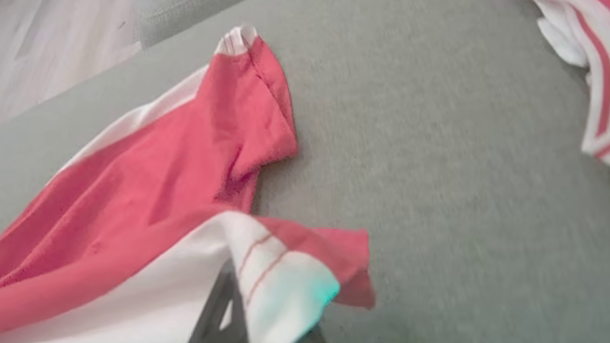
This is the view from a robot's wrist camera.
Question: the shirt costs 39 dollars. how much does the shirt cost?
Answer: the shirt costs 39 dollars.

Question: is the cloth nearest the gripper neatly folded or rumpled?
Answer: it's rumpled, with creases and a raised edge near the gripper.

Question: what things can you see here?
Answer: there's a red and white piece of clothing, part of another striped fabric item, a grey surface, a bit of pale floor and a dark gripper.

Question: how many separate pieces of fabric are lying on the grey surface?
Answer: two pieces

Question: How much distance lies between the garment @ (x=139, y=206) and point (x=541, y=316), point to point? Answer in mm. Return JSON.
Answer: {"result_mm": 244}

